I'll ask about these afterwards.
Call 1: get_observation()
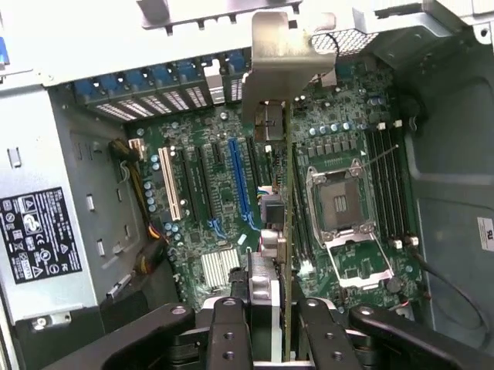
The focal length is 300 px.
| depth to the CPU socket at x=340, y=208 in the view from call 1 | 37 centimeters |
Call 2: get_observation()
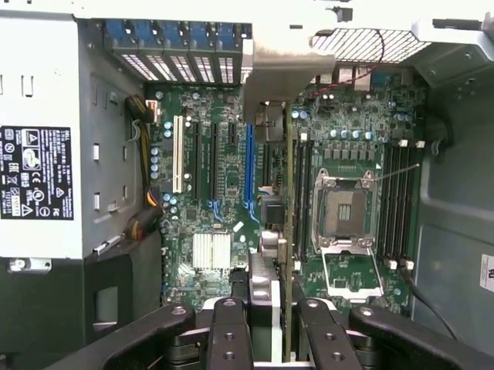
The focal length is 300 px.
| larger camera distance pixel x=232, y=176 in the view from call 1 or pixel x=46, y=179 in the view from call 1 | pixel x=232, y=176 in the view from call 1 |
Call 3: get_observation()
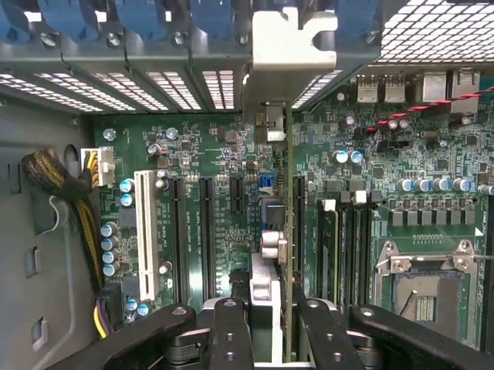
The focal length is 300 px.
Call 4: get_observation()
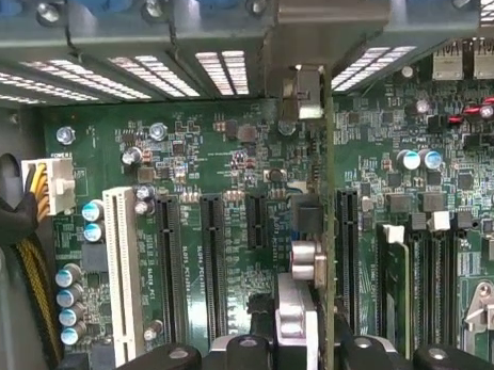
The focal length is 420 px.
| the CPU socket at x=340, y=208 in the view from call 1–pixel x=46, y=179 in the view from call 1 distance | 30 centimeters |
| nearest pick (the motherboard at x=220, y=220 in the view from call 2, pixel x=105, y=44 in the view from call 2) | pixel x=105, y=44 in the view from call 2 |
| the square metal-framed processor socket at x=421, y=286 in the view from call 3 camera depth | 22 centimeters |
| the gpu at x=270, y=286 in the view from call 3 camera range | 12 centimeters |
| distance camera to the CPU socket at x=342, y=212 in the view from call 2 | 36 centimeters |
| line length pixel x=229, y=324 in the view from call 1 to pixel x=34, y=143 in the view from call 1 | 21 centimeters |
